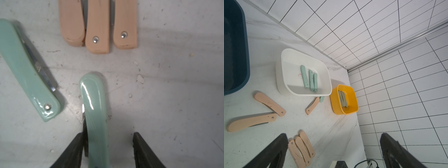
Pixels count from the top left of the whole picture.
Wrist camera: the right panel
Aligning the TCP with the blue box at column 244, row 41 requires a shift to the left.
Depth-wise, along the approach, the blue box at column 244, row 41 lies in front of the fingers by 18.3 centimeters.
